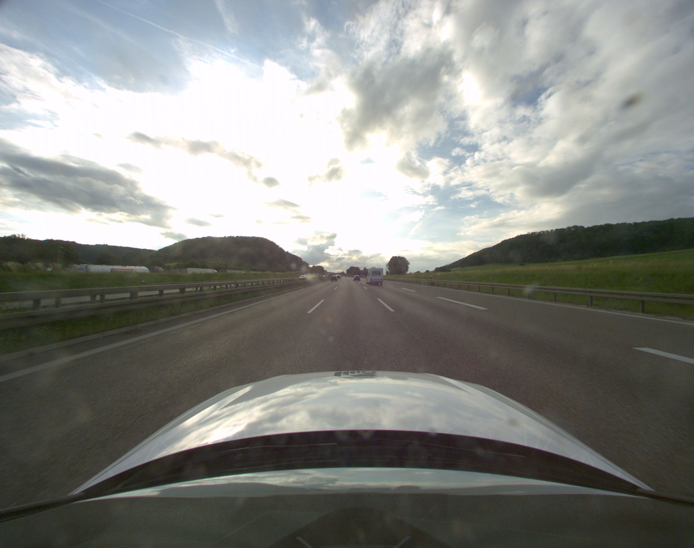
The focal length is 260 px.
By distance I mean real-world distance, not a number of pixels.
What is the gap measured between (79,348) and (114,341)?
0.75 meters

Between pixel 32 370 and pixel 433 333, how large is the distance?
7.71 m

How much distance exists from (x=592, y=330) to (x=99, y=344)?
11.9 meters

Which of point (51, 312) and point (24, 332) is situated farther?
point (51, 312)

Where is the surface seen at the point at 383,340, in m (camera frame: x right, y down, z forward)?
(0.71, 1.53, 5.88)

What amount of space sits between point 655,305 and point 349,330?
13000mm

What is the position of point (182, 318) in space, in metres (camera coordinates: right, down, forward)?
(-6.21, 1.68, 9.50)

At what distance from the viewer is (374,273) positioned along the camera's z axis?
37.2m

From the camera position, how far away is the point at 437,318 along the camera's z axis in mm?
8597

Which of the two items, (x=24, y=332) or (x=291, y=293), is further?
(x=291, y=293)

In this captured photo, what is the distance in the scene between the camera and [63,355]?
5.21 m

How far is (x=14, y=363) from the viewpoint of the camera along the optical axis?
4.69 metres

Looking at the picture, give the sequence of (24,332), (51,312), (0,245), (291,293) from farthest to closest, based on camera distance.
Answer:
(0,245) > (291,293) > (51,312) > (24,332)

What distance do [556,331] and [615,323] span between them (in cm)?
240

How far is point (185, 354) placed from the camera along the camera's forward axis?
512 centimetres

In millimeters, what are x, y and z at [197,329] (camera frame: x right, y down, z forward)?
(-4575, 1665, 7678)

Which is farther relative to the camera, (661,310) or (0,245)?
(0,245)

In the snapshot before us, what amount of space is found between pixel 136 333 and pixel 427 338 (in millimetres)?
7745

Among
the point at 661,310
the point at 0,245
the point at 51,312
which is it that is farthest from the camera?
the point at 0,245

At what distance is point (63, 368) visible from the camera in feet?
14.7

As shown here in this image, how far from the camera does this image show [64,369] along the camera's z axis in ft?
14.4

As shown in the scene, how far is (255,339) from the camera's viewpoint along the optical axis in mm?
6248

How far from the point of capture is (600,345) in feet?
17.0
